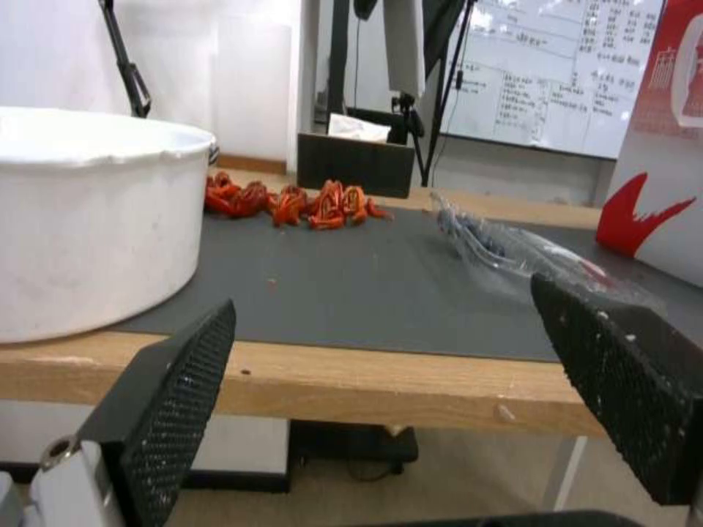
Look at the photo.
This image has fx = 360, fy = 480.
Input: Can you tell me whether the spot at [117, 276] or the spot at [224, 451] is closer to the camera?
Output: the spot at [117, 276]
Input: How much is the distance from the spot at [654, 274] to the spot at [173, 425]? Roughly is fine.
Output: ~598 mm
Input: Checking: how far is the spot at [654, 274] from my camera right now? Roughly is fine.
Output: ~473 mm
